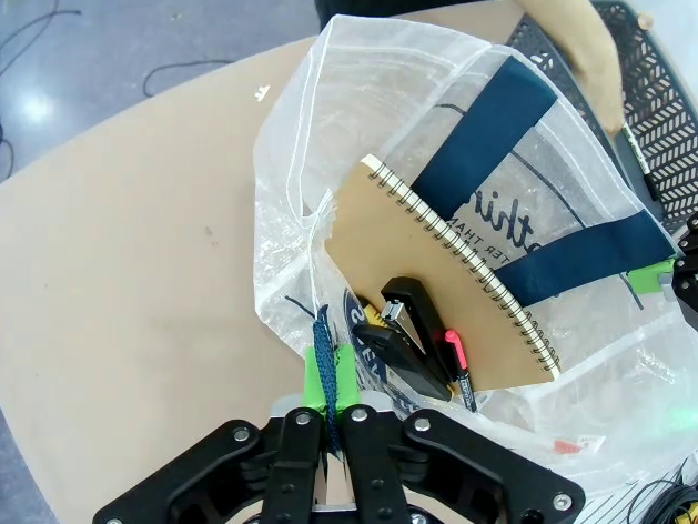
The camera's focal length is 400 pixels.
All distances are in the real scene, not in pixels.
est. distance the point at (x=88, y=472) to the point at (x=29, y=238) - 25.6 cm
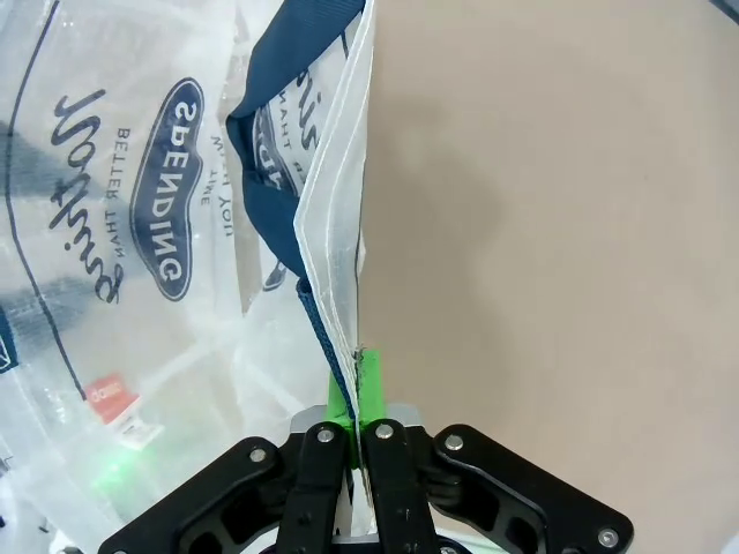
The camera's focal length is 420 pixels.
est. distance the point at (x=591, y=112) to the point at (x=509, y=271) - 14.8 cm
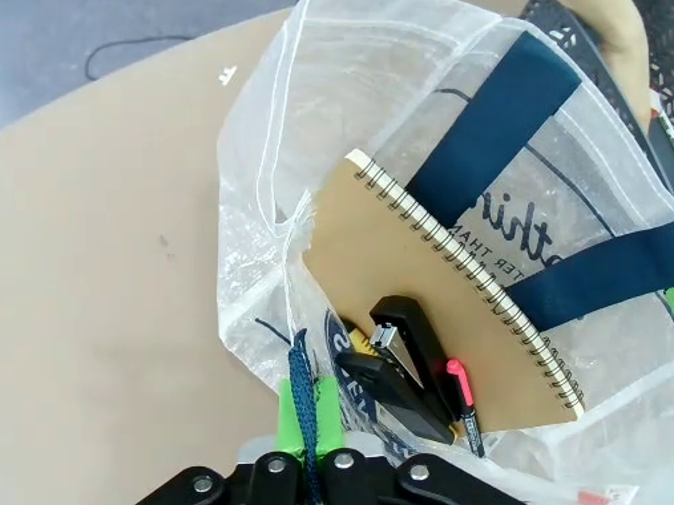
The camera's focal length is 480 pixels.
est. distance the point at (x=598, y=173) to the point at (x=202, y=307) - 29.0 cm
